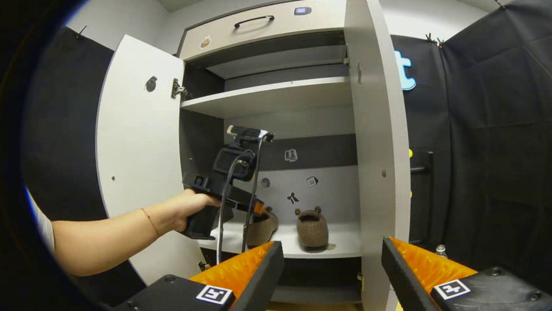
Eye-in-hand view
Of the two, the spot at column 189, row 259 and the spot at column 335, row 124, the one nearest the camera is the spot at column 189, row 259.
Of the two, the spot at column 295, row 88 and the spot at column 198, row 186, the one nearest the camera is the spot at column 198, row 186.
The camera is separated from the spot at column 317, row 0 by 39 centimeters.
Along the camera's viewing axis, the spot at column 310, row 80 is 43 centimeters out.
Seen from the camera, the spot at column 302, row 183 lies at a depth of 72 centimeters.
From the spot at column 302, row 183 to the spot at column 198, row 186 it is 46 centimeters.
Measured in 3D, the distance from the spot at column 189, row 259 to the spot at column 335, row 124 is 68 centimeters.
